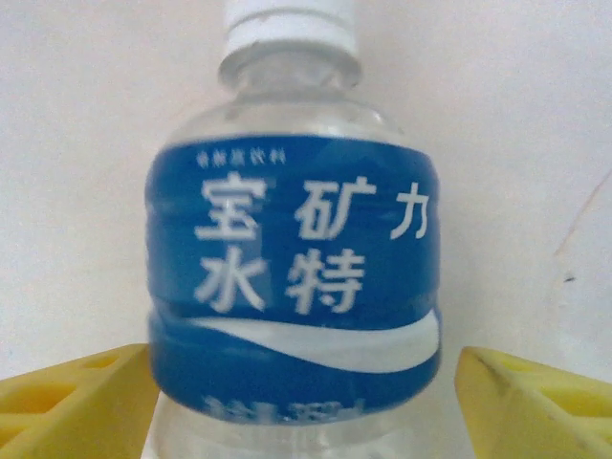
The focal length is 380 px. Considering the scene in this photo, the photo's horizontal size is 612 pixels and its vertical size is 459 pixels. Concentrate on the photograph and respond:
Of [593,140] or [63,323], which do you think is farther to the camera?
[63,323]

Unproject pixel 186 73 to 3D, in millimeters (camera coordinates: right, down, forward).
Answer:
(-39, -51, 123)

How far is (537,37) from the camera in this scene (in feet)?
0.357

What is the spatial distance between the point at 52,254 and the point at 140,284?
0.035 m

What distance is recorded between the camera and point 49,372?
74mm

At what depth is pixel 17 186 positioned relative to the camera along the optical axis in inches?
5.22

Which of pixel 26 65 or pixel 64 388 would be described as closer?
pixel 64 388

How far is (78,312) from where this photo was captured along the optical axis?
0.430 ft

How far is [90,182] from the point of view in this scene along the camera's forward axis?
0.129m

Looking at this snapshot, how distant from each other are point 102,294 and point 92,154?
4.8 centimetres

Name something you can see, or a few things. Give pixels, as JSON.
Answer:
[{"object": "clear plastic bottle", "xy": [297, 277]}]

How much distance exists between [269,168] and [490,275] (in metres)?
0.081

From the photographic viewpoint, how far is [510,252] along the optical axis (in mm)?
112

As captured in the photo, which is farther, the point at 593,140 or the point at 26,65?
the point at 26,65

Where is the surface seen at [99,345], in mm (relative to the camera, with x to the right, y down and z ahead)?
(-71, 41, 130)

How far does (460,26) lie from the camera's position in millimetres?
112

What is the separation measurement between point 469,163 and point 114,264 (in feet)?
0.395

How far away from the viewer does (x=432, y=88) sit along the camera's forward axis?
113mm
